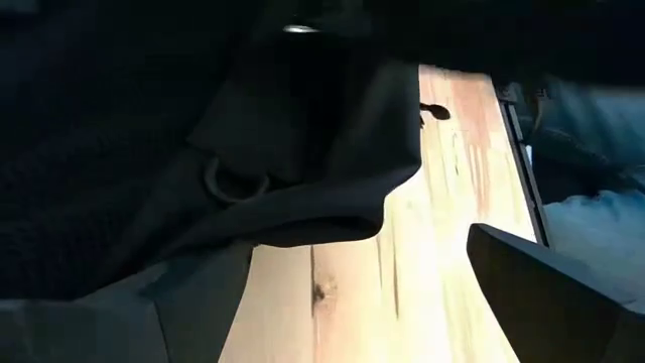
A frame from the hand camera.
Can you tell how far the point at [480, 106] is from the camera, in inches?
roughly 11.7 in
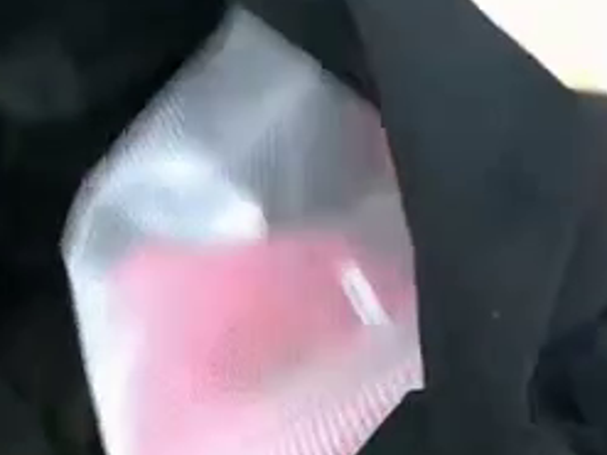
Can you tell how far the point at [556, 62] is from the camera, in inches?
roughly 19.0 in
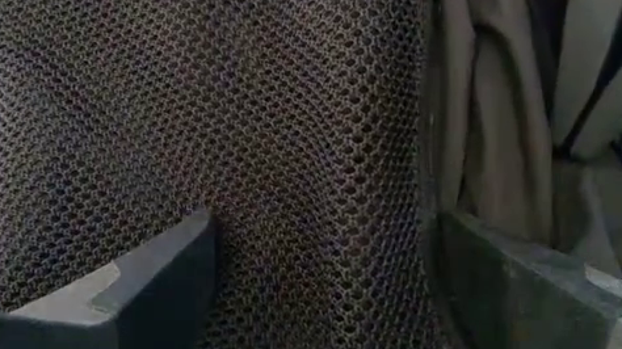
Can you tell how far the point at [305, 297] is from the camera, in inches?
roughly 4.0 in
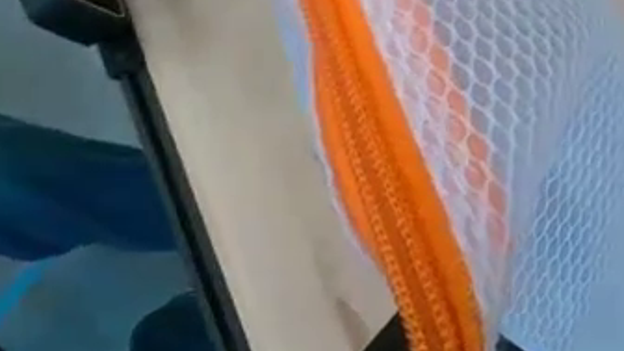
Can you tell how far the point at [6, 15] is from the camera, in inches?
roughly 52.1 in
